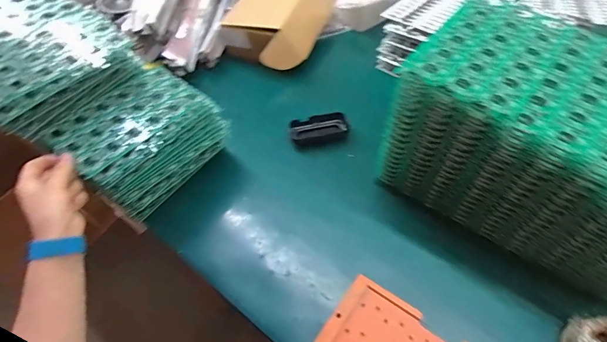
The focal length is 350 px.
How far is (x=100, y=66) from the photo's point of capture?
0.494 m

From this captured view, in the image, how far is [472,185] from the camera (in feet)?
1.532

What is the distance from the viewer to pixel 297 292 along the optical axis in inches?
19.14

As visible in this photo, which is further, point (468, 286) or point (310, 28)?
point (310, 28)

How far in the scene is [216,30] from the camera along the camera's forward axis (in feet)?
2.646

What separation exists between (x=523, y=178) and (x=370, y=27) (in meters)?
0.595

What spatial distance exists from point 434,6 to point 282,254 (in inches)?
22.57

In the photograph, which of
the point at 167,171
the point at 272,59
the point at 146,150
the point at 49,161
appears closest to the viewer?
the point at 49,161

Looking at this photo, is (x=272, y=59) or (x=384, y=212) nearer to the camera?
(x=384, y=212)

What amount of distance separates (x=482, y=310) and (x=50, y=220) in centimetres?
57.7

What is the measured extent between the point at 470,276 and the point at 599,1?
784 millimetres

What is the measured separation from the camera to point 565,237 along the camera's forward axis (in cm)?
42.3

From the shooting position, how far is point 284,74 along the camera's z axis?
2.697ft

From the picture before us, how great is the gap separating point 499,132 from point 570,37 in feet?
0.558

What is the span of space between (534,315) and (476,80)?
34.0cm

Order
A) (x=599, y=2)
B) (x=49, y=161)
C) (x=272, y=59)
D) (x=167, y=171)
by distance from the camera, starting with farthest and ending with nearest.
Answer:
(x=599, y=2) → (x=272, y=59) → (x=167, y=171) → (x=49, y=161)

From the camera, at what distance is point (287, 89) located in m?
0.831

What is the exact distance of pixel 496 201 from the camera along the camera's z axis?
45.6 centimetres

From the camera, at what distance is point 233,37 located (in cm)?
77.4

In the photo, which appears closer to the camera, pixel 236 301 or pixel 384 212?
pixel 236 301

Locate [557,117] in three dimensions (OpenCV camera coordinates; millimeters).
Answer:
(257, -54, 357)

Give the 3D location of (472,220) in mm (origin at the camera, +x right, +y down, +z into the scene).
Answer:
(246, 71, 513)

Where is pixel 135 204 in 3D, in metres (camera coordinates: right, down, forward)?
(-0.249, 0.049, 0.523)
